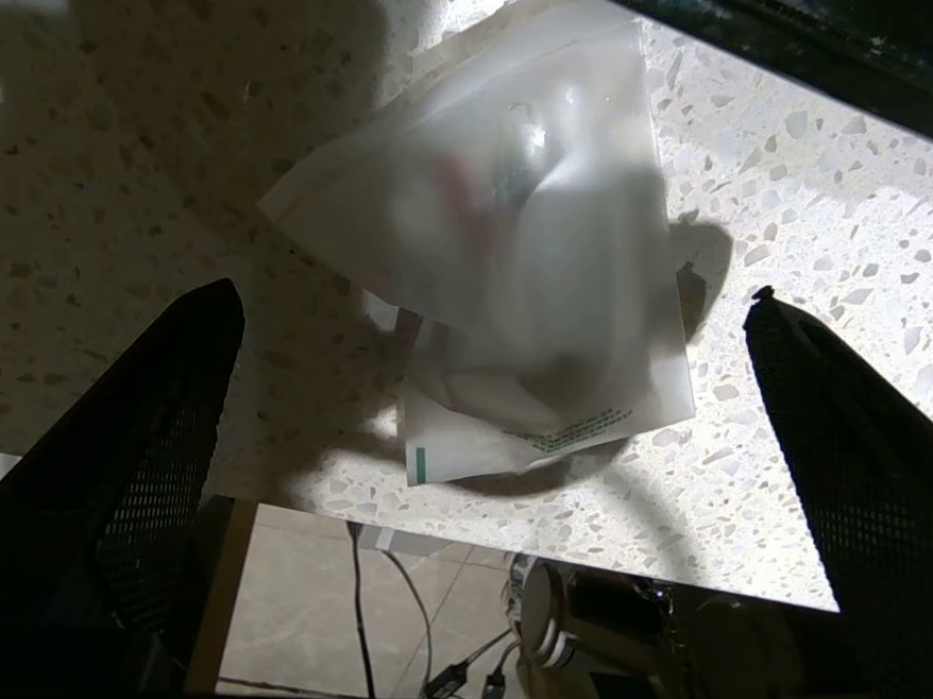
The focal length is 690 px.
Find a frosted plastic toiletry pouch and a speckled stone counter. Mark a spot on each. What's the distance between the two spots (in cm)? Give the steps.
Frosted plastic toiletry pouch: at (519, 275), depth: about 12.4 cm
Speckled stone counter: at (876, 234), depth: about 13.9 cm
Offset across the image: about 7.5 cm
Depth offset = 13.9 - 12.4 = 1.5 cm
Straight-line distance = sqrt(offset across the image^2 + depth offset^2) = sqrt(7.5^2 + 1.5^2) = 7.6 cm
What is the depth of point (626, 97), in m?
0.12
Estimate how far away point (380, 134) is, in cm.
11.6
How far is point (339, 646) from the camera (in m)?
1.55
